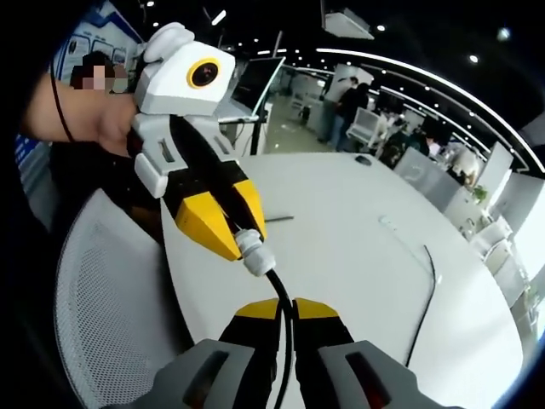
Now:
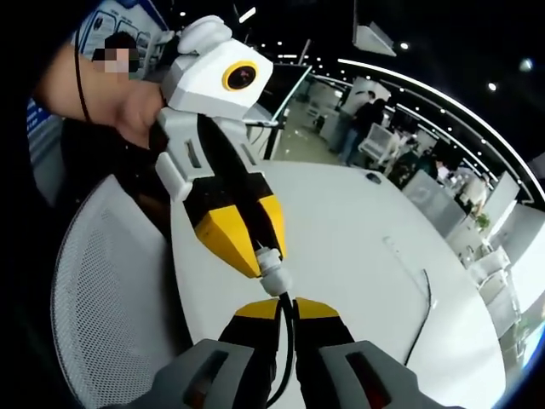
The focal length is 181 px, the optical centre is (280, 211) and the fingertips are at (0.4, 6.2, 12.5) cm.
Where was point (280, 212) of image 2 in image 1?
[257, 195]
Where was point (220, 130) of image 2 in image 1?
[192, 127]
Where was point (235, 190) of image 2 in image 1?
[209, 178]
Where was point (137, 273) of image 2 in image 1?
[134, 280]
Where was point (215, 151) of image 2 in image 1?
[188, 145]
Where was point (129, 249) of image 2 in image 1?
[124, 257]
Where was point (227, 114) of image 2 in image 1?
[197, 111]
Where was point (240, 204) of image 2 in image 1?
[214, 190]
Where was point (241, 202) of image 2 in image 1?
[215, 188]
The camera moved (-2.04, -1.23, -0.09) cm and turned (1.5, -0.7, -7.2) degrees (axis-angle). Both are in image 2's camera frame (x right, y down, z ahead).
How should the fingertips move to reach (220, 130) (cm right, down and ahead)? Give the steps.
Match in image 1: (192, 127)
Lens distortion: too large to triangulate
Estimated depth ≈ 13.4 cm
Right of the camera ≈ -5.0 cm
Down from the camera ≈ -6.7 cm
Offset = (right, down, depth) − fingertips = (-5.0, -6.7, 13.4) − (0.4, 6.2, 12.5) = (-5.4, -12.9, 0.9) cm
Between the fingers? no
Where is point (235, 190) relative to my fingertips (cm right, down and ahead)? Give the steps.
Match in image 1: (209, 178)
Lens distortion: too large to triangulate
Estimated depth ≈ 13.3 cm
Right of the camera = (x − centre x) × depth / focal length = (235 − 280) × 13.3 / 181 = -3.3 cm
Down from the camera = (y − centre y) × depth / focal length = (190 − 211) × 13.3 / 181 = -1.5 cm
Offset = (right, down, depth) − fingertips = (-3.3, -1.5, 13.3) − (0.4, 6.2, 12.5) = (-3.7, -7.7, 0.8) cm
Between the fingers? no
